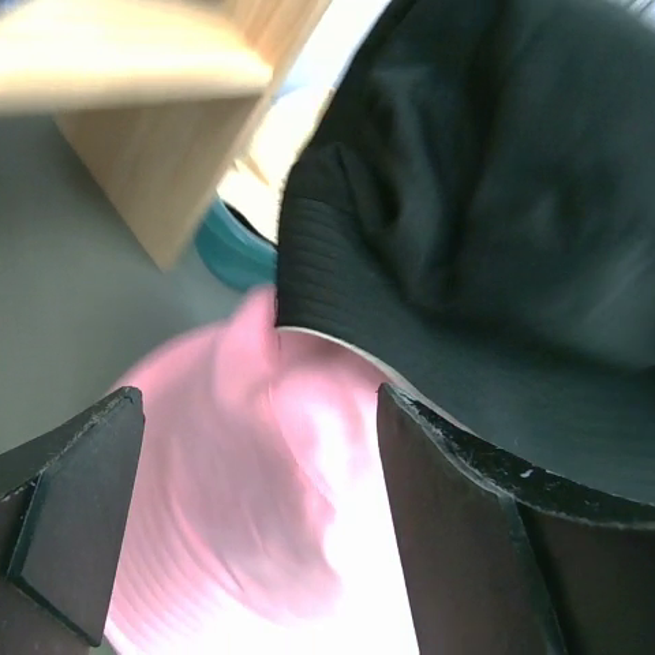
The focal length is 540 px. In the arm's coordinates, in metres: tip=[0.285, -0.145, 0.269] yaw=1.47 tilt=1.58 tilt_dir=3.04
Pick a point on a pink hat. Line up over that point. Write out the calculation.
Pink hat: pixel (261, 542)
Going straight down, the gripper lands at: (76, 599)
Error right in the image ≈ 0.038 m
Error up in the image ≈ -0.012 m, ignoring height (the point only appears above the landing spot because of the viewpoint)
Image right, in the arm's axes = (cos(yaw), sin(yaw)) = (cos(1.47), sin(1.47)) = (0.101, 0.995)
Image up, in the arm's axes = (-sin(yaw), cos(yaw)) = (-0.995, 0.101)
Move = error right · image right + error up · image up = 0.038 · (0.101, 0.995) + (-0.012) · (-0.995, 0.101) = (0.016, 0.037) m
Target = tip + move = (0.285, -0.145) + (0.016, 0.037) = (0.301, -0.108) m
Distance to move = √(0.016² + 0.037²) = 0.040 m
Lined up already (within 0.02 m)? 0.040 ≥ 0.02, so no
